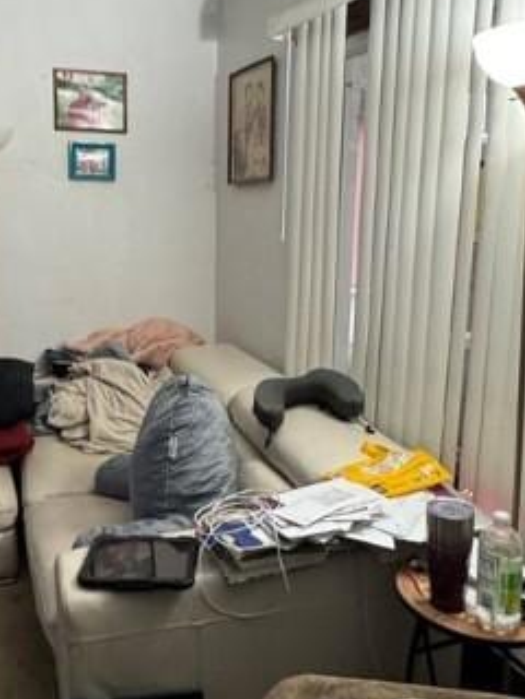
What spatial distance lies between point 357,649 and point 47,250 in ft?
7.69

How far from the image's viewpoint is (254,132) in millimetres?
3119

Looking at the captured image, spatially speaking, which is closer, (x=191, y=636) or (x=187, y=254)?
(x=191, y=636)

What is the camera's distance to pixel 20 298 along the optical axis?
127 inches

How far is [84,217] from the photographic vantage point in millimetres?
3302

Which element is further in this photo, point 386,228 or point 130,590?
point 386,228

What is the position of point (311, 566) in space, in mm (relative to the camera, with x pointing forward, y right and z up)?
(1667, 99, -512)

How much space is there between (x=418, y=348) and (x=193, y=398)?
2.48 feet

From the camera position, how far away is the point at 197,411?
1843mm

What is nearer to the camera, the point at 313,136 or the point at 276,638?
the point at 276,638

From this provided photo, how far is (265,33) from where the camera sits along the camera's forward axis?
297cm

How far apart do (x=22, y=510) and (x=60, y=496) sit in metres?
0.20

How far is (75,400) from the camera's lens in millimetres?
2842

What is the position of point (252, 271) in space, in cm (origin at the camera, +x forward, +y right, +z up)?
(329, -8, 39)

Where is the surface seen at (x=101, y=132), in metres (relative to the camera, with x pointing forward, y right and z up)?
(3.25, -0.83, 1.11)

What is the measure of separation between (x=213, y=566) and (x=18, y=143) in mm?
2373

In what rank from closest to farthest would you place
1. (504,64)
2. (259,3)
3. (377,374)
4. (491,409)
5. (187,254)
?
(504,64) < (491,409) < (377,374) < (259,3) < (187,254)

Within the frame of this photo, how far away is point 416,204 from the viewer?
212 centimetres

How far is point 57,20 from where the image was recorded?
9.99 ft

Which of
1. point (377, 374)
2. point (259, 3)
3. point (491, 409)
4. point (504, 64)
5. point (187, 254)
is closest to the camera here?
point (504, 64)

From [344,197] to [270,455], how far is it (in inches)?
38.4

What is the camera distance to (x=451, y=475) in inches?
82.6

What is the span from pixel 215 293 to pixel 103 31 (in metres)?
1.47
